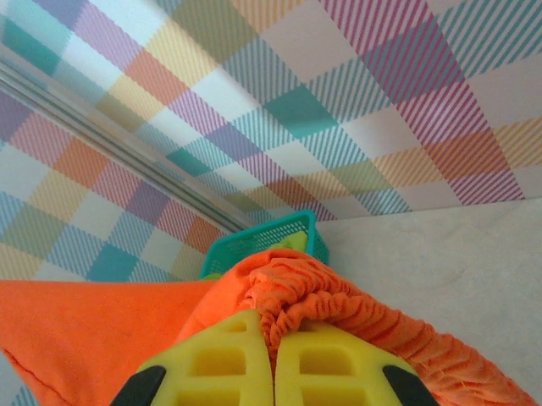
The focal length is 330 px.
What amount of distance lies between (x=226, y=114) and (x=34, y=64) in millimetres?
390

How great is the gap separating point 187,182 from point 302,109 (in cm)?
45.0

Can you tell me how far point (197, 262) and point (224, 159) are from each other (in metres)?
0.342

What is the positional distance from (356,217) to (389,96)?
34.4cm

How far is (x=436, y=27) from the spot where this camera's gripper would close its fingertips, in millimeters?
366

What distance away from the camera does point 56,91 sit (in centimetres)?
68.0

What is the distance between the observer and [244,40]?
0.424 meters

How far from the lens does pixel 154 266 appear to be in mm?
822

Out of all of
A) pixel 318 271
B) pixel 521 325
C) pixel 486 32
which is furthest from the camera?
pixel 521 325

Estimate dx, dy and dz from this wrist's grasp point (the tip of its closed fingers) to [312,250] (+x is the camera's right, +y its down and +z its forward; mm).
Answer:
(82, 51, 523)

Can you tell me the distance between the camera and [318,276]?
0.291 feet

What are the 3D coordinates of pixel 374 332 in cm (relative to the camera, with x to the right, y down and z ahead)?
(2.9, 3.5, 9.0)

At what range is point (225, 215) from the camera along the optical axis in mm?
954

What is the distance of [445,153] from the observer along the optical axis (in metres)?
0.479

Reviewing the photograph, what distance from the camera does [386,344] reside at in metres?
0.091

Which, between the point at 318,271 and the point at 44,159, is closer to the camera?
the point at 318,271

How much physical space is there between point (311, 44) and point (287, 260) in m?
0.371

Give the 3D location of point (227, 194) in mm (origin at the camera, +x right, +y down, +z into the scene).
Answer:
(-100, -25, 840)

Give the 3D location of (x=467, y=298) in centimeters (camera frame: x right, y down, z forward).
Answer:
(29.6, 13.9, 48.6)

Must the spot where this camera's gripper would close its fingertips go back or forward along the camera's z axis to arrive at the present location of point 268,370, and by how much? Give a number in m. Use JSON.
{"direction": "back", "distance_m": 0.031}

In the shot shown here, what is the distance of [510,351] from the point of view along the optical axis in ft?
1.379

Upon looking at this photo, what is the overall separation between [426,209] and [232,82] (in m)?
0.413

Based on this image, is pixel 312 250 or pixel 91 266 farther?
pixel 91 266

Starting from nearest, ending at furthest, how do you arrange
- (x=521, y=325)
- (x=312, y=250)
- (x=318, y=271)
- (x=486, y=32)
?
(x=318, y=271) < (x=486, y=32) < (x=521, y=325) < (x=312, y=250)

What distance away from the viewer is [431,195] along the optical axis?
57.4 centimetres

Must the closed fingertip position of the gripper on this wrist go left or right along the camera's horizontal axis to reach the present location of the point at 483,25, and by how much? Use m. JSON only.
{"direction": "right", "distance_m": 0.208}

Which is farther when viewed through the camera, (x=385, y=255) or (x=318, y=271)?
(x=385, y=255)
